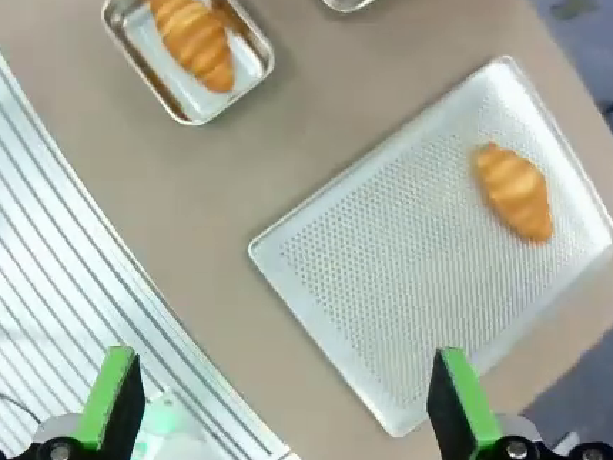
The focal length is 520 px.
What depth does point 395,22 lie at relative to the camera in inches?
23.08

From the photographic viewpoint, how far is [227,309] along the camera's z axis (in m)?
0.59

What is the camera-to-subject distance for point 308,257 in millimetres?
594

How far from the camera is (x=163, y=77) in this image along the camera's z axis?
1.848ft

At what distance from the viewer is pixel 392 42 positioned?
588mm

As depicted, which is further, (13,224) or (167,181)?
(13,224)

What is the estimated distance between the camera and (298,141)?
0.59m

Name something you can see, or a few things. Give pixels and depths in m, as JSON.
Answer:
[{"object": "filled container", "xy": [188, 34], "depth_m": 0.521}, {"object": "tray", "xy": [398, 275], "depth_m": 0.605}]

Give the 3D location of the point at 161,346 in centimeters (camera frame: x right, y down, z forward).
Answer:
(-21.0, 17.2, 72.2)

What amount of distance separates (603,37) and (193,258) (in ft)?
5.54

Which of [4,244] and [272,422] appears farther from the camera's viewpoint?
[4,244]

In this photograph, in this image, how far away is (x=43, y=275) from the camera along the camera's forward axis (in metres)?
0.70

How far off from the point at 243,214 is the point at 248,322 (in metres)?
0.13

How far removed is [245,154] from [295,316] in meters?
0.20

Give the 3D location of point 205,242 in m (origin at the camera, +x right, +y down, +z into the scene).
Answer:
(-0.115, 0.015, 0.584)

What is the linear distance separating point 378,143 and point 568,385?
1.43 metres

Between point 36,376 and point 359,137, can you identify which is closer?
point 359,137

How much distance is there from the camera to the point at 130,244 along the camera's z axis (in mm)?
574
